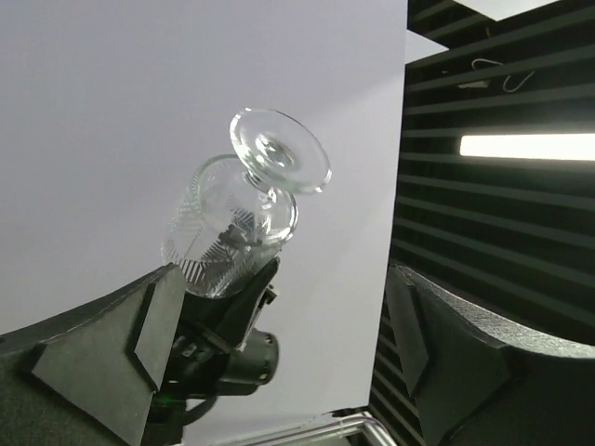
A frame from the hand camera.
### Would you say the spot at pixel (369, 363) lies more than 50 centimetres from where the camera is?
Yes.

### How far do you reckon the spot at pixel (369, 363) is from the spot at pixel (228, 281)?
79.3 centimetres.

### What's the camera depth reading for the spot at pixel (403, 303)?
12.7 centimetres.

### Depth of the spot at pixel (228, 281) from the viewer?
22.9 centimetres.

